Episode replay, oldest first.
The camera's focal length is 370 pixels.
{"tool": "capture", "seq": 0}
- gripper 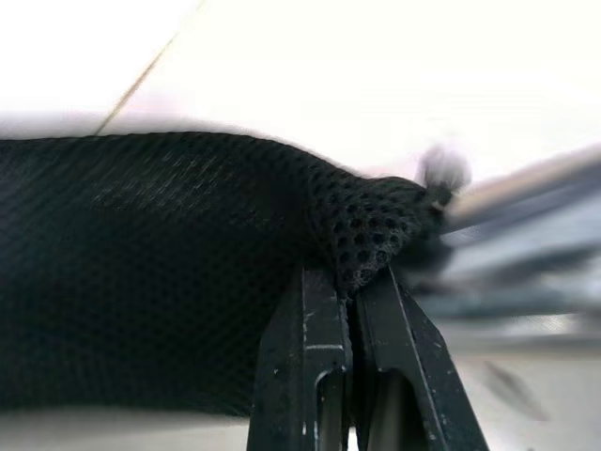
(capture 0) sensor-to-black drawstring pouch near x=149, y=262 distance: 114 millimeters
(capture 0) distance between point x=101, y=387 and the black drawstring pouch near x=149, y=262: 45 millimeters
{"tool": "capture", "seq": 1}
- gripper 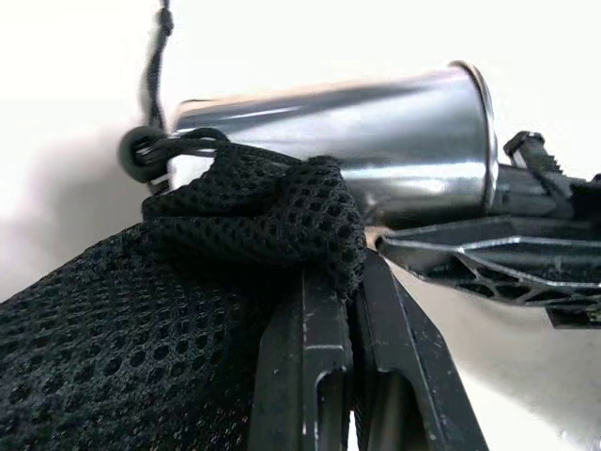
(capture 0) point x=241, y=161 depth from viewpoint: 113 millimeters
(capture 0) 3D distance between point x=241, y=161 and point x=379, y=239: 57 millimeters
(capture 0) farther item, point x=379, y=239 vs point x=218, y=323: point x=218, y=323
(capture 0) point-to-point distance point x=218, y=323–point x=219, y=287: 10 millimeters
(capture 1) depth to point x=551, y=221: 99 millimeters
